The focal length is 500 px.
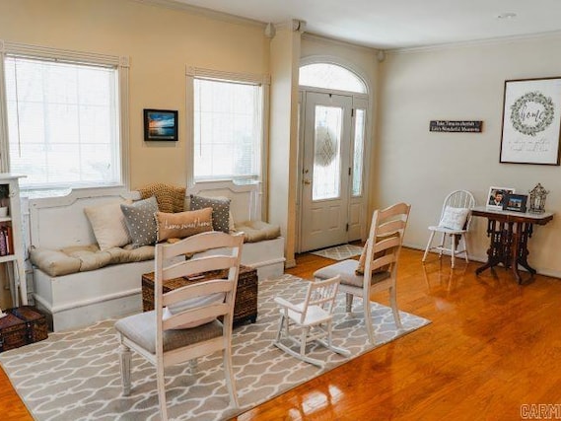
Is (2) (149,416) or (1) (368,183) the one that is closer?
(2) (149,416)

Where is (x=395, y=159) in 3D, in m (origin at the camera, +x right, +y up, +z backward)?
(1.61, 0.71, -6.96)

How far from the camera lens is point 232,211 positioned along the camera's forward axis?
5577mm

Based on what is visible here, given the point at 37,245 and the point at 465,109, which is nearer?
the point at 37,245

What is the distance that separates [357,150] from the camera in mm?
6983

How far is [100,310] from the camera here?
4048mm

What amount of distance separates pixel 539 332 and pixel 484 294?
96cm

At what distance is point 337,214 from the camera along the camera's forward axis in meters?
6.82

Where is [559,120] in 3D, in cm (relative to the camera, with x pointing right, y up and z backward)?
(303, 97, -538)

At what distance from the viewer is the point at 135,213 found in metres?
4.38

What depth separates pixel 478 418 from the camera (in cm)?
275

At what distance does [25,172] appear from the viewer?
13.7 feet

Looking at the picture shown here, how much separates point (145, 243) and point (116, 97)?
1.35 m

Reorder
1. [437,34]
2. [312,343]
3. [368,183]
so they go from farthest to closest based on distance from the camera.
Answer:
[368,183], [437,34], [312,343]

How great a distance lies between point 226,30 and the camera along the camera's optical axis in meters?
5.27

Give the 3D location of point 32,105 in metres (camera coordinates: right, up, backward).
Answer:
(-2.02, 0.85, -4.14)

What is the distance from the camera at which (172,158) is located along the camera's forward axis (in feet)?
16.5

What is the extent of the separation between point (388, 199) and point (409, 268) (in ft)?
4.99

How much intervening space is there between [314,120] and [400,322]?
10.1 ft

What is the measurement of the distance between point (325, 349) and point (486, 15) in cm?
351

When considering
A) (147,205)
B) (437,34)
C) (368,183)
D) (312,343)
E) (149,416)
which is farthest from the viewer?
(368,183)

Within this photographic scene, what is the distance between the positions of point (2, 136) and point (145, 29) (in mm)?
1587

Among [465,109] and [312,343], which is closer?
[312,343]
